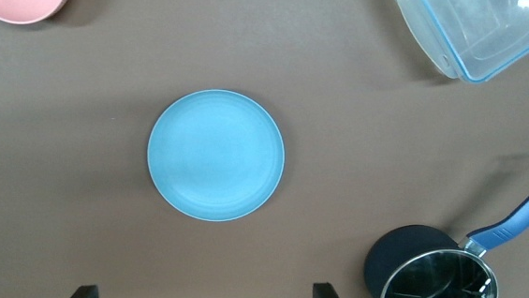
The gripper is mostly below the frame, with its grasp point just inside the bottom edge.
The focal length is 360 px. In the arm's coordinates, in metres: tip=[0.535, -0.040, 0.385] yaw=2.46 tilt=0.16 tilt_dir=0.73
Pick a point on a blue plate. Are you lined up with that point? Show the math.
Blue plate: at (215, 145)
Going straight down, the gripper lands at: (228, 126)
Error right in the picture ~ -0.019 m
Error up in the picture ~ -0.029 m
Picture right, in the arm's axes = (cos(yaw), sin(yaw)) = (cos(2.46), sin(2.46)) = (-0.777, 0.630)
Picture up, in the arm's axes = (-sin(yaw), cos(yaw)) = (-0.630, -0.777)
Move = error right * picture right + error up * picture up = -0.019 * (-0.777, 0.630) + (-0.029) * (-0.630, -0.777) = (0.033, 0.011) m
New position = tip + move = (0.535, -0.040) + (0.033, 0.011) = (0.568, -0.029) m
Distance to move = sqrt(0.033**2 + 0.011**2) = 0.035 m
Lined up (within 0.02 m)? 0.035 >= 0.02, so no
